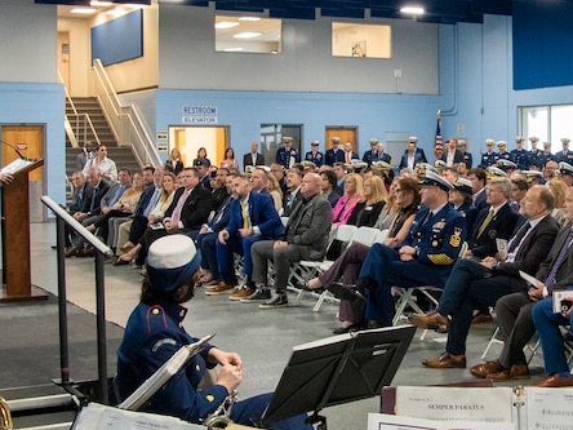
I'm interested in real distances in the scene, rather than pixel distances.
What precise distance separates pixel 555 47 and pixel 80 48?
14.9 meters

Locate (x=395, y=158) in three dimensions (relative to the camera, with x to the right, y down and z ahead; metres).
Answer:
(3.06, -1.60, 27.35)

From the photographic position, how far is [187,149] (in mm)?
26082

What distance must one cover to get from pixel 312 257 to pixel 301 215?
518 millimetres

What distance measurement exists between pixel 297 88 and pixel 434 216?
18380mm

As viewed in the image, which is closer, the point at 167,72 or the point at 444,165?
the point at 444,165

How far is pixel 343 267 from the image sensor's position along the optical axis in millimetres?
9291

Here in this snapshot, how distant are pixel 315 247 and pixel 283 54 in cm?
1654

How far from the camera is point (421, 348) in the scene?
7870mm

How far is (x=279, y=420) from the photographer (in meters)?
3.75

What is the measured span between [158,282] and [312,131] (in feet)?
74.8

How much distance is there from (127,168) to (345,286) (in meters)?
18.0

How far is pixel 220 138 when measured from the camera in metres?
26.0

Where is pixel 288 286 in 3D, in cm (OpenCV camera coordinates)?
(4, 77, 1086)

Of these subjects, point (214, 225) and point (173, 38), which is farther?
point (173, 38)

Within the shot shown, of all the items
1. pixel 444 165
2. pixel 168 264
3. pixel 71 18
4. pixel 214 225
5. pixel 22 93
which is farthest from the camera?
pixel 71 18

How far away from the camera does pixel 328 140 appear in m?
26.3

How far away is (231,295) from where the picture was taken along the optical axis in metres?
10.9

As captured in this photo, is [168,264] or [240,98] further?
[240,98]

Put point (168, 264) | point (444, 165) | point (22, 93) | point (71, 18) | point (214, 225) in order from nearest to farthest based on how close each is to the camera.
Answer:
point (168, 264) → point (214, 225) → point (444, 165) → point (22, 93) → point (71, 18)

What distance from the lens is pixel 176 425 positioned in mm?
2726

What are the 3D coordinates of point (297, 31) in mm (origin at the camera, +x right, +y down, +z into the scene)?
(303, -4912, 26261)

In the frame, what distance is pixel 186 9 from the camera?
2526cm
